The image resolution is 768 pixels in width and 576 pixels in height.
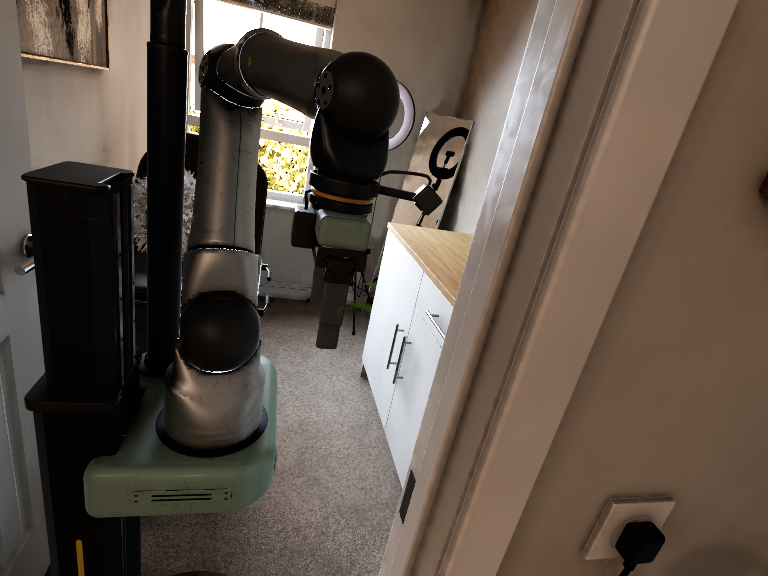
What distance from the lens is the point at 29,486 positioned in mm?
1084

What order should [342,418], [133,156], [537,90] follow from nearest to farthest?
[537,90] < [342,418] < [133,156]

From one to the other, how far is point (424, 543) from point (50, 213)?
21.29 inches

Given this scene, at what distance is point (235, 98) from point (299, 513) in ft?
4.771

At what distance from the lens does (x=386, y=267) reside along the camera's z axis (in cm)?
214.1

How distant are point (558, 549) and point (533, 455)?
6.86 inches

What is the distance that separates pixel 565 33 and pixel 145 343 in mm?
1496

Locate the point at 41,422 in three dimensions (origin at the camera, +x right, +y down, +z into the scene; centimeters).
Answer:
(-44.2, 17.4, 55.8)

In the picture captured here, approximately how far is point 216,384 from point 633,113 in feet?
1.919

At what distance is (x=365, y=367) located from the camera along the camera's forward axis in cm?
234.6

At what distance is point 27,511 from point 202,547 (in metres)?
0.512

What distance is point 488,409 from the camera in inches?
14.37

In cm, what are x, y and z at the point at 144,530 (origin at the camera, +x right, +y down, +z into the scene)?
(-78.0, 79.0, 140.9)

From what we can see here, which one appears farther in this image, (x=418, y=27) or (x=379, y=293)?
(x=418, y=27)

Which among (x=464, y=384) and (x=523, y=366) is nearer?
(x=523, y=366)

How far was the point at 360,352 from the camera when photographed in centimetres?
273.5

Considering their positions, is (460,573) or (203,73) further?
(203,73)

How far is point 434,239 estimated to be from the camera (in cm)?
201.9

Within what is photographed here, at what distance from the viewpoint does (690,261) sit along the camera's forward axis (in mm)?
347

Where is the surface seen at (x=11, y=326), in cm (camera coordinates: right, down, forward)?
(-80.3, 8.3, 93.3)

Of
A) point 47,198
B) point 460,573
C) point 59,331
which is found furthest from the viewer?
point 59,331

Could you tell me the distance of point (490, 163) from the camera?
250.3 cm

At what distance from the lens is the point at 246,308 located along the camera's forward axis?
616 millimetres
